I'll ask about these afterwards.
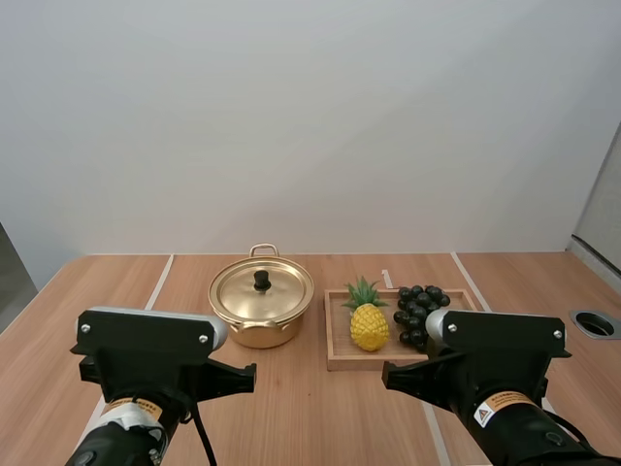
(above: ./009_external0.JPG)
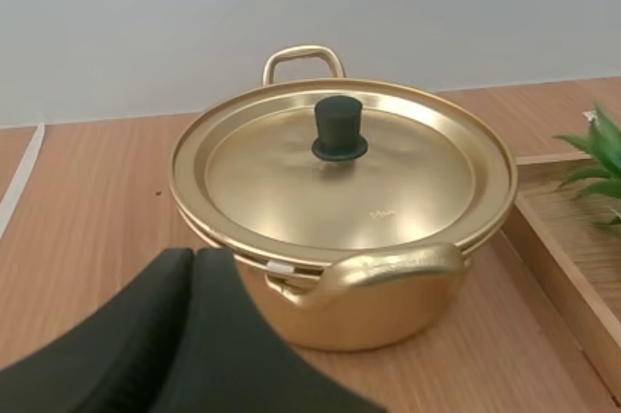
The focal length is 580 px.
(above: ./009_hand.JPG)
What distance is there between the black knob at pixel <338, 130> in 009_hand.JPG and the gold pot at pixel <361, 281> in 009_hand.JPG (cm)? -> 9.5 centimetres
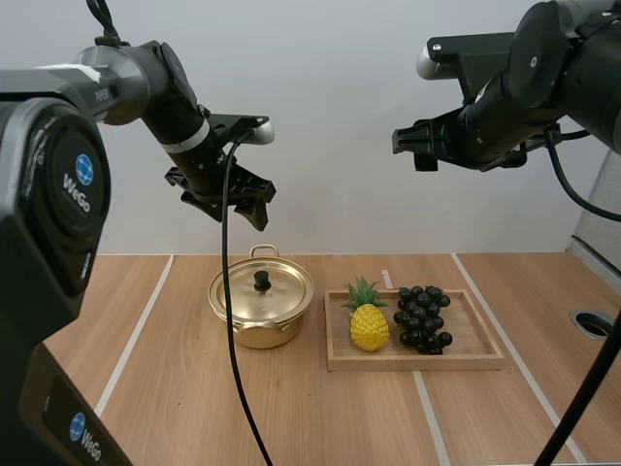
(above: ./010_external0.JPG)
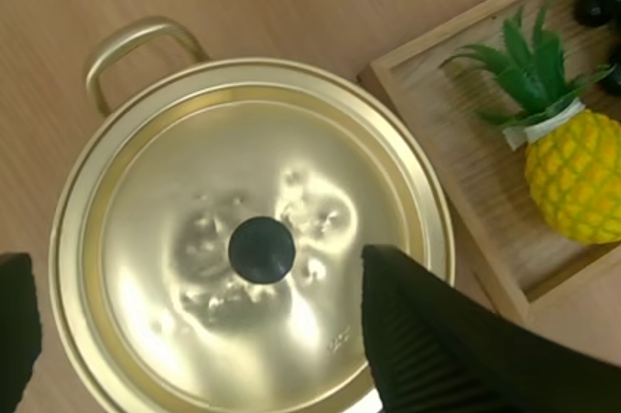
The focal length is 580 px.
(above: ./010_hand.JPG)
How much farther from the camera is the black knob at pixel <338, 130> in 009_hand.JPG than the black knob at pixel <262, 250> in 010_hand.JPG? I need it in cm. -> 5.8 centimetres
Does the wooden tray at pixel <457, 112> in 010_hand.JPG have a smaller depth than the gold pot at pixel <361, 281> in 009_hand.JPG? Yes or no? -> no
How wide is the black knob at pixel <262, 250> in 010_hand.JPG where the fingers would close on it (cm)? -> 2.5 centimetres
